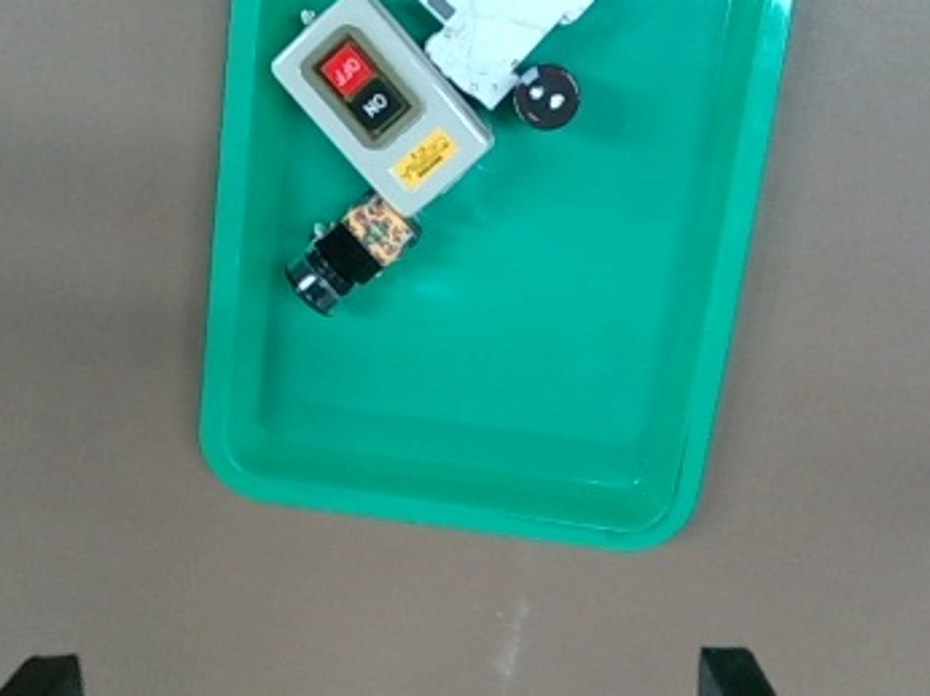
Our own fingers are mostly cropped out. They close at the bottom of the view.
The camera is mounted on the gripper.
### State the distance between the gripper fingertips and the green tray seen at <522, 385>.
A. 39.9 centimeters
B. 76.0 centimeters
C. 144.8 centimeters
A.

